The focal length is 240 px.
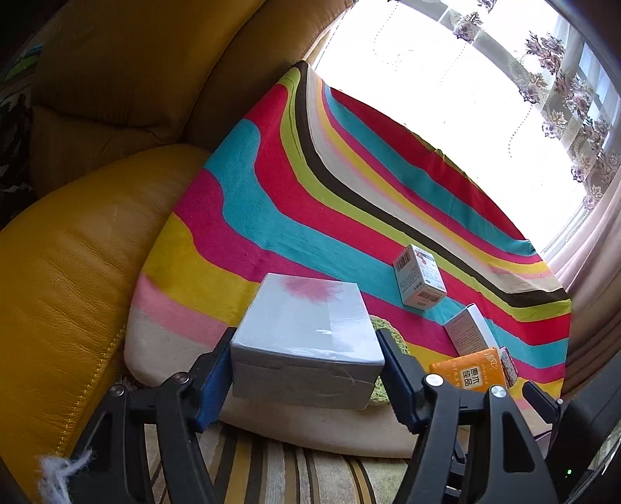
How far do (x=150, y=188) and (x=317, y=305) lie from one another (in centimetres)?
19.0

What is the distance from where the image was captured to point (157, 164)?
0.683 ft

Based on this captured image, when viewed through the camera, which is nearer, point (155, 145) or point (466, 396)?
point (466, 396)

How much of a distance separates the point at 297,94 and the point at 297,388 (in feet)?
0.991

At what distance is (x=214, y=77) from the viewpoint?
0.713 feet

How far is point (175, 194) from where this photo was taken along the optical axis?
7.60 inches

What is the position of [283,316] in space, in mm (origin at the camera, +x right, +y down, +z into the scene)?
(-10, 21, 104)

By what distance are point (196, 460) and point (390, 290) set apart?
249 mm

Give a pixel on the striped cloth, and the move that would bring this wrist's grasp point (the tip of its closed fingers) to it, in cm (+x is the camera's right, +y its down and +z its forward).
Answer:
(294, 202), offset (-1.4, -11.5, 15.1)

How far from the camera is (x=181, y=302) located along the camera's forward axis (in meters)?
0.150

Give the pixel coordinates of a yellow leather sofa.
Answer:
(65, 294)

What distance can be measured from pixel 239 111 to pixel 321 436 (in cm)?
34.4

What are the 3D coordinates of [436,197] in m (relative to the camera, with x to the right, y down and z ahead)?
(0.329, -0.178, 0.521)

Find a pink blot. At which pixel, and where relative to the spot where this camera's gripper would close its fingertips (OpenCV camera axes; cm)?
(312, 289), offset (0.4, -2.3, -0.1)

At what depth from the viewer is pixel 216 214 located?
18.2 cm

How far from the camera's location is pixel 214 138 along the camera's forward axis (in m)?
0.267

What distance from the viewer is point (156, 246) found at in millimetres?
141

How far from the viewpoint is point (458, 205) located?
52.8 cm

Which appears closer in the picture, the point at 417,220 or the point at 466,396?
the point at 466,396

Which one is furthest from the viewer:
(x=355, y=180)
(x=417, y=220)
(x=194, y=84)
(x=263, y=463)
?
(x=417, y=220)
